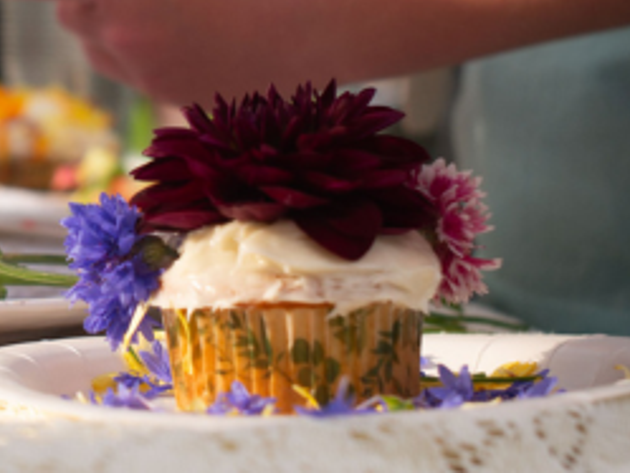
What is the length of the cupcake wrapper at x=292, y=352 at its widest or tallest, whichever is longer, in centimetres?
approximately 6.4 centimetres
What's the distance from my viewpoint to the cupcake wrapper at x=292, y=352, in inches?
approximately 17.1 inches
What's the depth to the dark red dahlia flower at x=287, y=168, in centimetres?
approximately 42.8 centimetres
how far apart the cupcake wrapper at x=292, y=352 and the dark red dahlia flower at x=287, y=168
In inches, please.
approximately 1.9 inches
